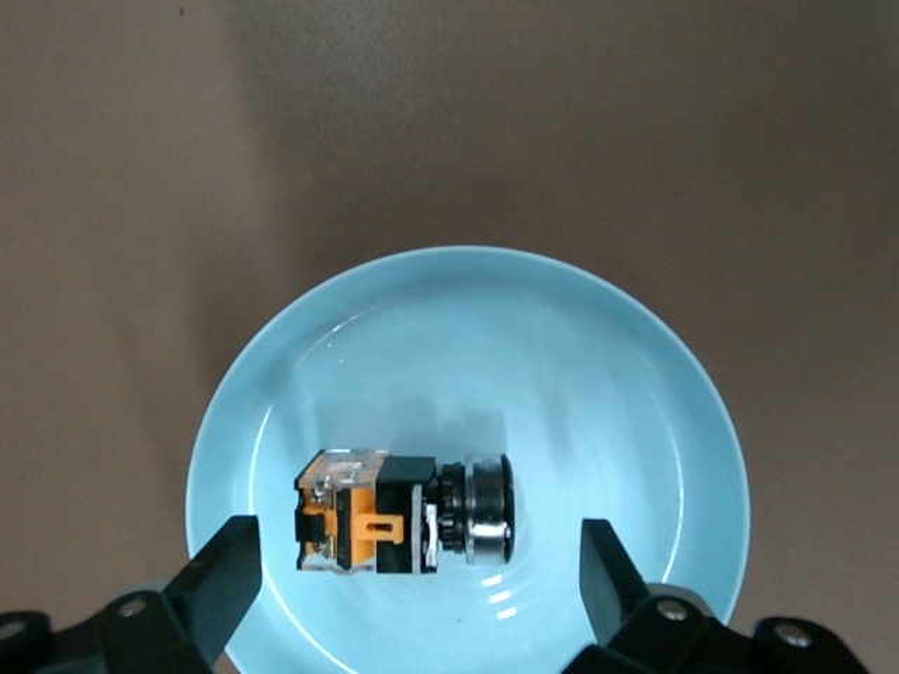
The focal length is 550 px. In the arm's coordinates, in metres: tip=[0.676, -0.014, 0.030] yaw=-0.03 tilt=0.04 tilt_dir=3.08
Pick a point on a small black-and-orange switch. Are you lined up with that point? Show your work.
Small black-and-orange switch: at (401, 513)
Where the gripper would land: (419, 548)
Gap right in the image ≈ -0.004 m
Gap up in the image ≈ 0.012 m
Image right, in the arm's axes = (cos(yaw), sin(yaw)) = (cos(-0.03), sin(-0.03)) = (1.000, -0.030)
Image up, in the arm's axes = (-sin(yaw), cos(yaw)) = (0.030, 1.000)
Move = gap right · image right + gap up · image up = -0.004 · (1.000, -0.030) + 0.012 · (0.030, 1.000) = (-0.004, 0.012) m
Goal = tip + move = (0.676, -0.014) + (-0.004, 0.012) = (0.672, -0.002) m
Length of the move = √((-0.004)² + 0.012²) = 0.013 m
Lined up (within 0.02 m)? 0.013 < 0.02, so yes
